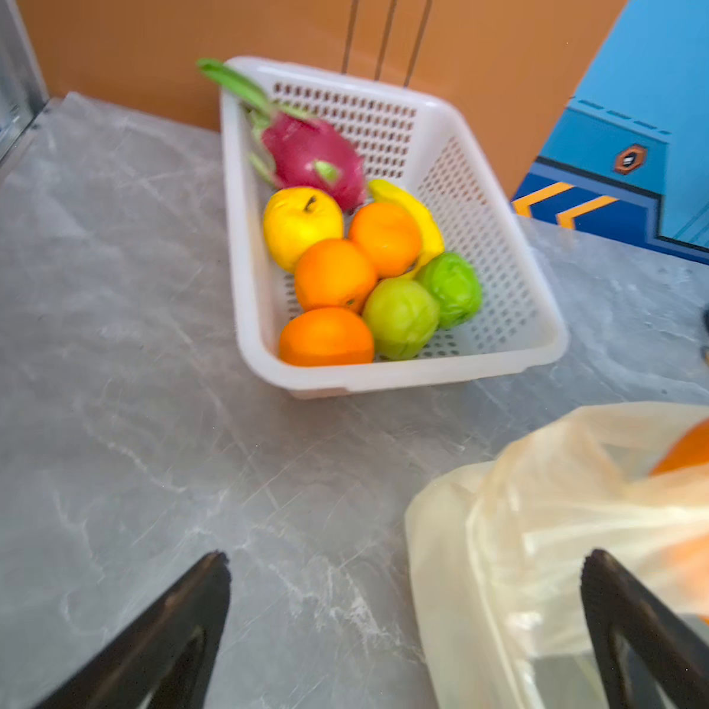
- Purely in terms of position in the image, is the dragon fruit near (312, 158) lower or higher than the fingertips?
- Higher
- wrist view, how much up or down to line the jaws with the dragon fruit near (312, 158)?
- Up 2.7 inches
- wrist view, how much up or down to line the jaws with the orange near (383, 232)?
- Up 0.2 inches
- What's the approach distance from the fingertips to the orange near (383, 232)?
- 13.5 inches
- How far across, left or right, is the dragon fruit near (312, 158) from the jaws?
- Left 3.7 inches
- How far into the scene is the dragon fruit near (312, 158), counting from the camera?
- 15.1 inches
